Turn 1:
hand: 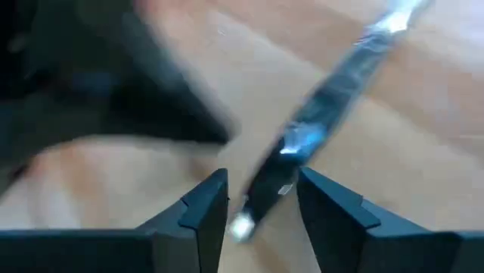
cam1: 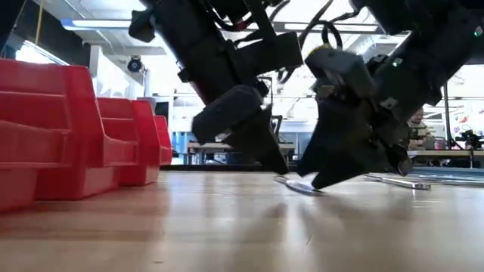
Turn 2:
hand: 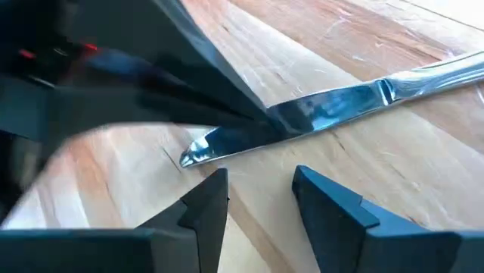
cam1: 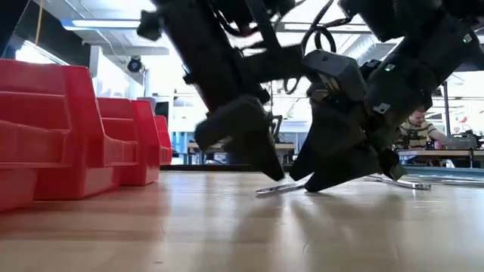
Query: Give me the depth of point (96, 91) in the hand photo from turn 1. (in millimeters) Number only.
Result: 79
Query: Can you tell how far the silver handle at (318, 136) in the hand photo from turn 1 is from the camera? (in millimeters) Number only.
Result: 114
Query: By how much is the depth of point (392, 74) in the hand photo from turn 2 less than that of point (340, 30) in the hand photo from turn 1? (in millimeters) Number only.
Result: 25
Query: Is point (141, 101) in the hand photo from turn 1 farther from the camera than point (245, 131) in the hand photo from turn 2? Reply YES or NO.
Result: NO
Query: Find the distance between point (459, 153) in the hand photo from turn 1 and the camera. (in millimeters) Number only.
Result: 91
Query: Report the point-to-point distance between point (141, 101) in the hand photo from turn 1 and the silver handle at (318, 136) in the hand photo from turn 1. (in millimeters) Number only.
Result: 77
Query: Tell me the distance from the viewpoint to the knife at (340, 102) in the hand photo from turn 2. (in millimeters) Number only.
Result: 106
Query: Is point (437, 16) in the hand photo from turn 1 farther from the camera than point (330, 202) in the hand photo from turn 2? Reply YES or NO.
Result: YES
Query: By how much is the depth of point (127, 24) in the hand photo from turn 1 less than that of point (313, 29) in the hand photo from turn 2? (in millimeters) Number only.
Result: 50
